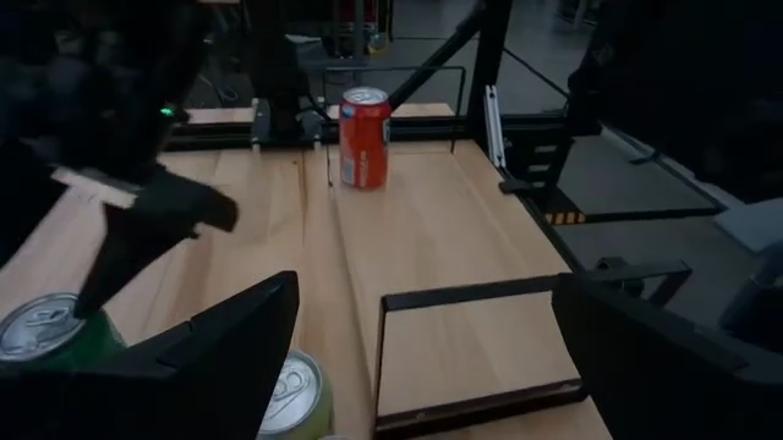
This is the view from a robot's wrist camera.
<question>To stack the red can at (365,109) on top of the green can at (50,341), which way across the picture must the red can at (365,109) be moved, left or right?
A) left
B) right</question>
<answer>A</answer>
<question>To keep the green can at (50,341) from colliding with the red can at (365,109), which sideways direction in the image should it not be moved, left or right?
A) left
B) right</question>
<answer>B</answer>
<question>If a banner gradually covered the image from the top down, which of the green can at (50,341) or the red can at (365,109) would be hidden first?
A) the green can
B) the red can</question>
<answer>B</answer>
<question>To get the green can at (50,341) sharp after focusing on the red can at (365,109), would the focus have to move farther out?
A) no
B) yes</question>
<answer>A</answer>
